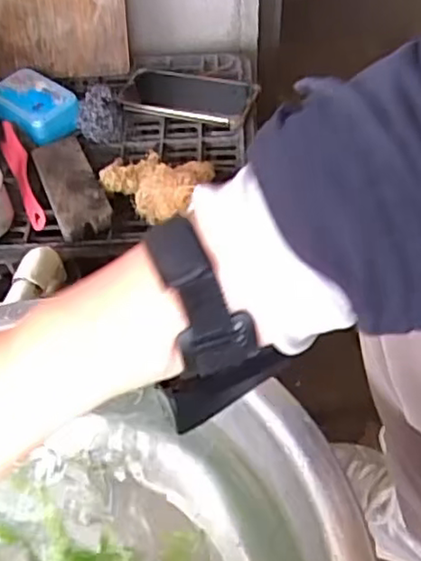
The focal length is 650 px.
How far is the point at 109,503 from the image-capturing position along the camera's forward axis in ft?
1.390

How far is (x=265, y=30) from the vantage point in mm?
1063

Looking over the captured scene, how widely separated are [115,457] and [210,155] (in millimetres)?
424

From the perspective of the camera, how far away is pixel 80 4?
79.6 cm

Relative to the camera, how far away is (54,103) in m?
0.752

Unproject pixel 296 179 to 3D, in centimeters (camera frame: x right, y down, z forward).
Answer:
(3.4, -4.1, 26.1)

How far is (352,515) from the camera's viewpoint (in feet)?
1.150

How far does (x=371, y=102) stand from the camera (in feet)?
0.867

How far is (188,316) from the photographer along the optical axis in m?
0.275

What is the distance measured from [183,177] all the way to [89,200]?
0.338 feet

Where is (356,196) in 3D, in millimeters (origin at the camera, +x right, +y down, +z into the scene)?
(57, -33, 257)

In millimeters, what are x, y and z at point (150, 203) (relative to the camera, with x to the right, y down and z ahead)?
(-62, -80, 662)

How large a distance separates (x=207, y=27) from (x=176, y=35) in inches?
2.00

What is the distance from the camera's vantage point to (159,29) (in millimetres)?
918

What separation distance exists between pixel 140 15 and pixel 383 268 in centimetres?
74.1

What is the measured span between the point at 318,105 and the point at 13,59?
2.200 feet

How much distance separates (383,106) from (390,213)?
43 mm

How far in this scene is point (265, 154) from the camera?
0.270 meters
